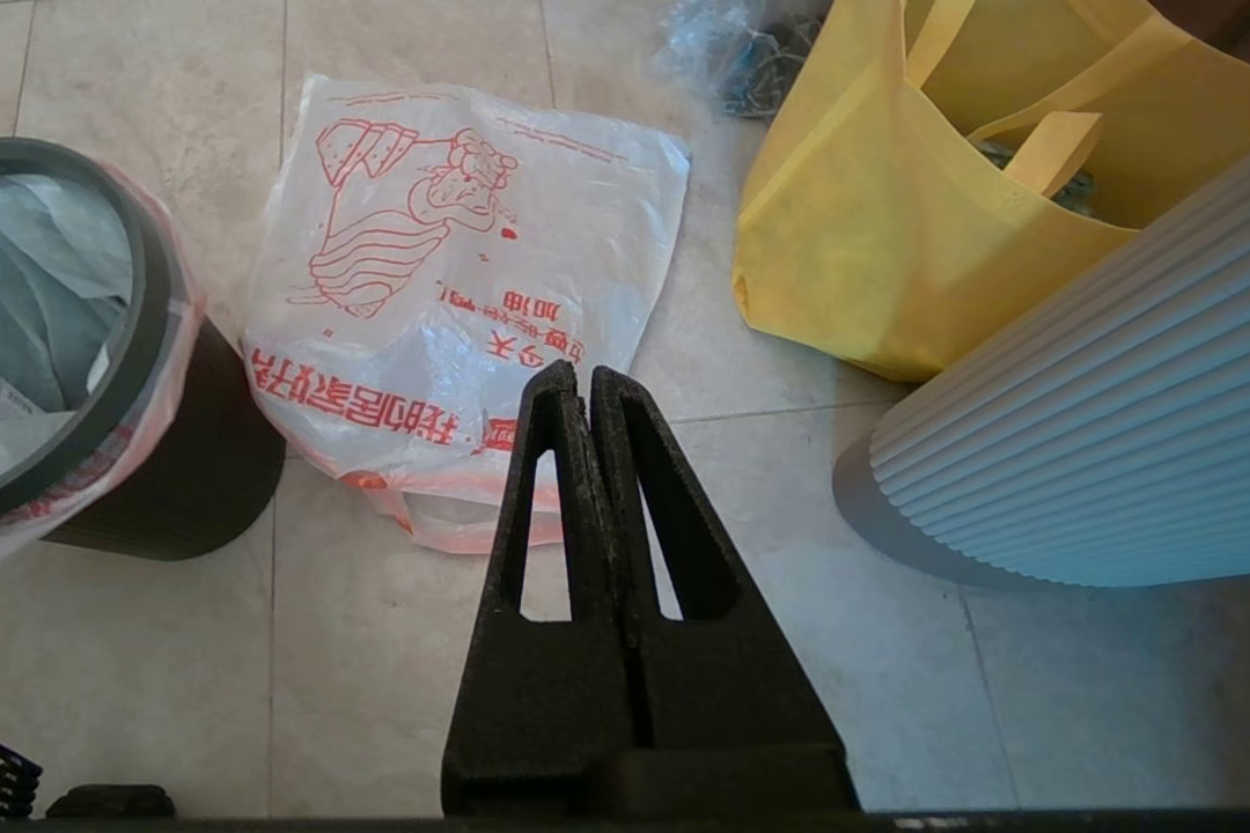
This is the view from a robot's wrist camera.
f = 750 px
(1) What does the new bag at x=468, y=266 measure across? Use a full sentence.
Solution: For the new bag at x=468, y=266, the width is 35 centimeters.
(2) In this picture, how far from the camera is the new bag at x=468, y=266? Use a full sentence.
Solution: The scene depth at the new bag at x=468, y=266 is 60 centimeters.
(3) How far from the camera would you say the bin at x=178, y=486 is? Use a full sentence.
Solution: Along the camera's viewing axis, the bin at x=178, y=486 is 54 centimeters out.
